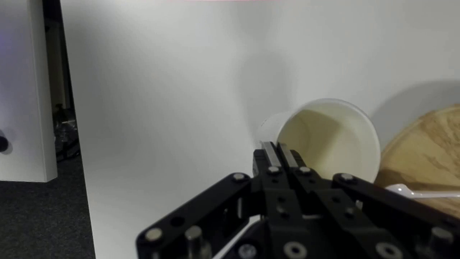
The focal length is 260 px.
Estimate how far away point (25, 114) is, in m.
0.355
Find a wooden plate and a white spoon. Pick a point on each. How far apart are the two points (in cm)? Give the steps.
Wooden plate: pixel (421, 155), depth: about 37.0 cm
White spoon: pixel (441, 194), depth: about 37.7 cm
Gap across the image: about 6.7 cm
Depth gap = 37.7 - 37.0 = 0.7 cm
Distance = sqrt(gap across the image^2 + depth gap^2) = sqrt(6.7^2 + 0.7^2) = 6.7 cm
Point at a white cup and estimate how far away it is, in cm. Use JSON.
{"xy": [326, 130], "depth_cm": 23.4}
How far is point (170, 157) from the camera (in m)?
0.386
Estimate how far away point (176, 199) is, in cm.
39.7
